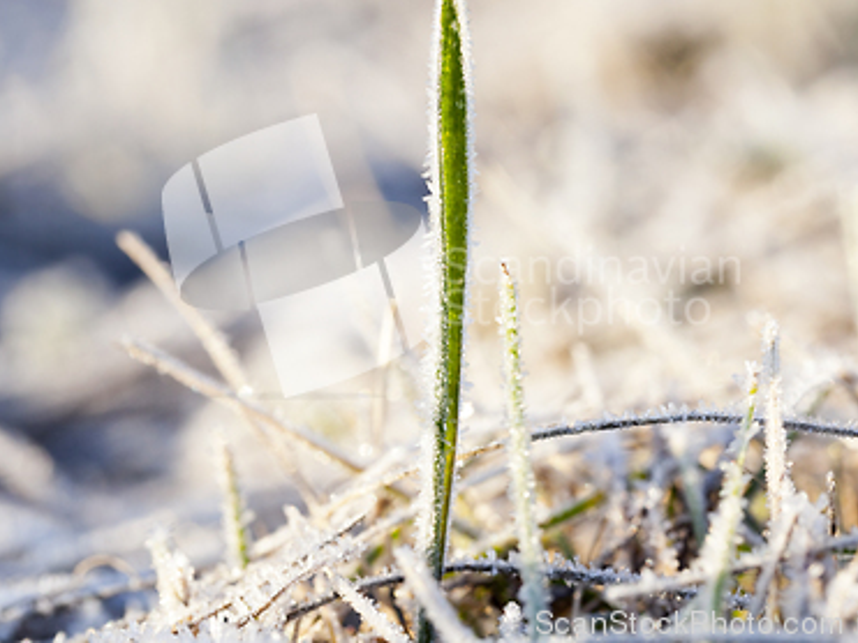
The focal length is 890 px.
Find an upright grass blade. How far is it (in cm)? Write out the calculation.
Pixel: (523, 459)
Opposite edges: (505, 269), (537, 639)
Size in the image = sqrt((537 - 505)^2 + (639 - 269)^2) = 371 px
Real size ≈ 3.8 cm
Distance = focal length * real size / size in the image = 890 * 3.8 / 371 = 9.1 cm
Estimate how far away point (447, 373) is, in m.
0.096
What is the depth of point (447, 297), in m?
0.093
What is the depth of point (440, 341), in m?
0.094
